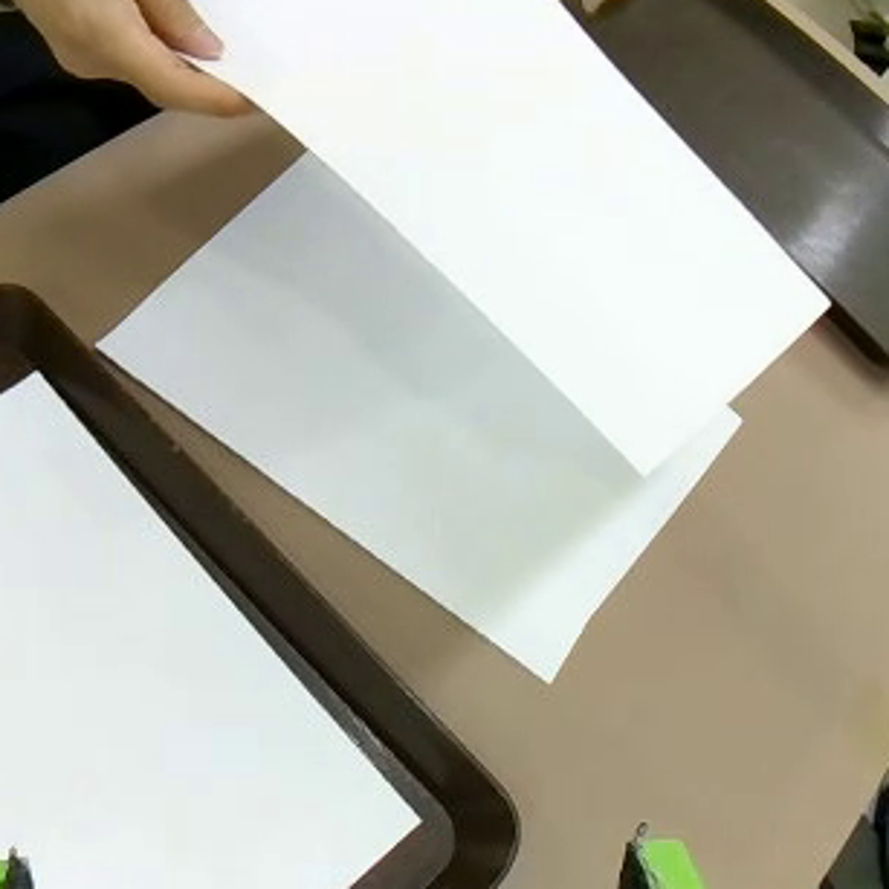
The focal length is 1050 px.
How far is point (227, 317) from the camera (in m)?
0.567
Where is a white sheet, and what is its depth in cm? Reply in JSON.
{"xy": [308, 337], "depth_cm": 57.2}
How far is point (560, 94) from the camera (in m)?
0.478
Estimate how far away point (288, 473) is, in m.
0.537
